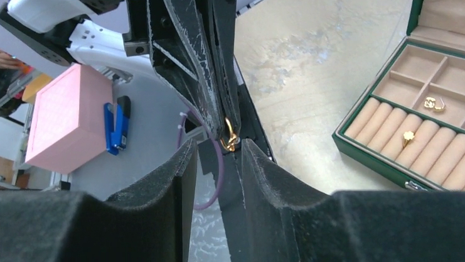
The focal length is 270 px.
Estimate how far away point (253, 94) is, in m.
0.523
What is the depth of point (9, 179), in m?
2.233
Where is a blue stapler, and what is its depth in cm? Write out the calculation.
Location: (115, 128)
Opposite edges: (105, 125), (128, 125)
Apparent span = 128 - 105 = 23 px
True span ≈ 5.4 cm
Depth = focal length × true span / apparent span = 270 × 5.4 / 23 = 63.4 cm
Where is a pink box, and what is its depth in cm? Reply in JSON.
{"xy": [67, 130], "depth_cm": 58.0}
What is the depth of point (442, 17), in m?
0.328
